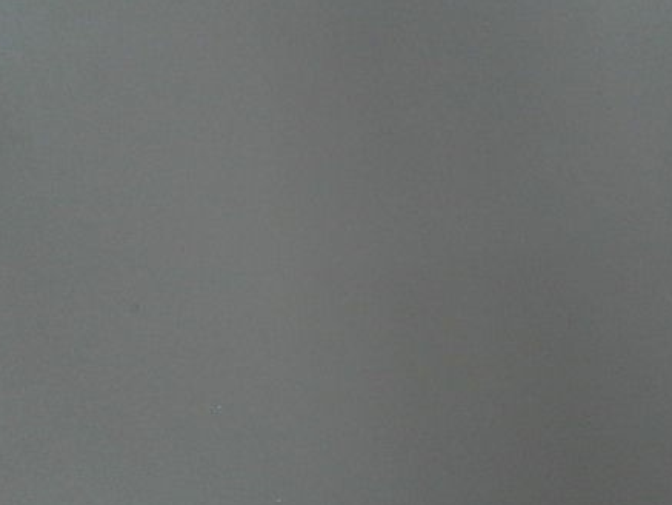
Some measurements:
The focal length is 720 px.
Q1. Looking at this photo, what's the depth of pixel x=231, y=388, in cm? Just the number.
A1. 41.7

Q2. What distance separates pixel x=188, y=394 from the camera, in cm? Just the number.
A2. 41.9

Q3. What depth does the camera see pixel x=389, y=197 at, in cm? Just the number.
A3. 41.5

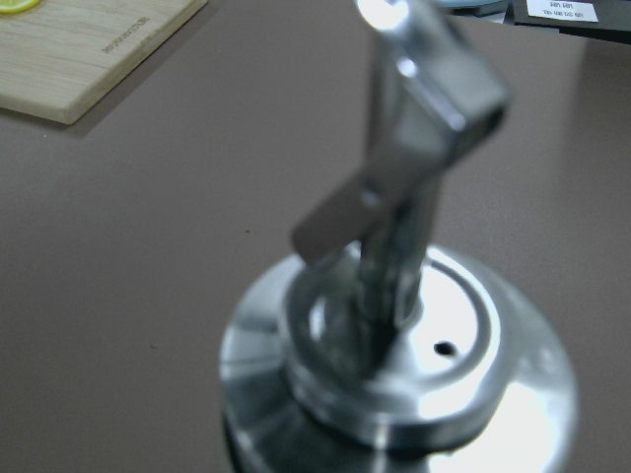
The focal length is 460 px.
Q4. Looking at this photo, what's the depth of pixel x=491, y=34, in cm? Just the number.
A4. 45.6

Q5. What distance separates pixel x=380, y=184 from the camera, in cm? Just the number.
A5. 12.6

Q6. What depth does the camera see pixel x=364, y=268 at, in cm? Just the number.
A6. 18.9

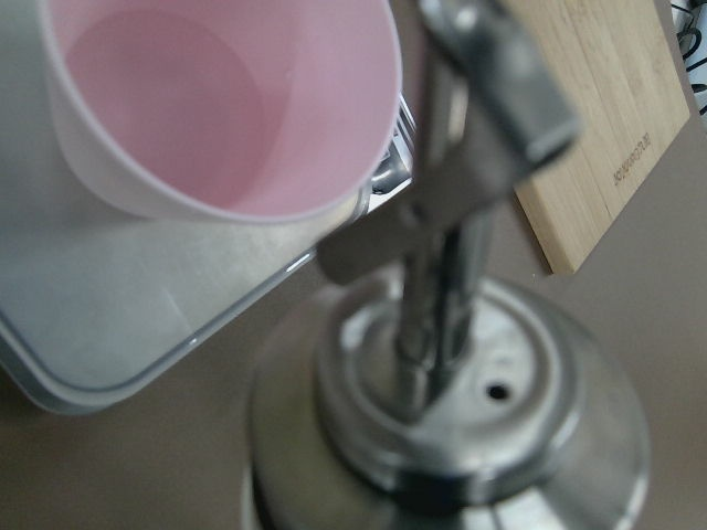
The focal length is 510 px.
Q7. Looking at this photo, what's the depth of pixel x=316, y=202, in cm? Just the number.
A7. 11.4

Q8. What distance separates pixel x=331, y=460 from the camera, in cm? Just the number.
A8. 11.2

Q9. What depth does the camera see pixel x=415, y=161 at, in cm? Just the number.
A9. 9.2

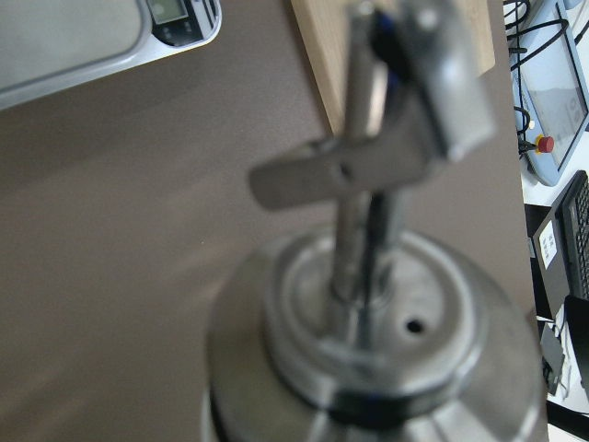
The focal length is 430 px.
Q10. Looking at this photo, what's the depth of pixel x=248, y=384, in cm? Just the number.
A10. 11.2

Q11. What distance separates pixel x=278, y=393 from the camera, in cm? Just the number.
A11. 10.8

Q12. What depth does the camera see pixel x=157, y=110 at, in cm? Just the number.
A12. 27.2

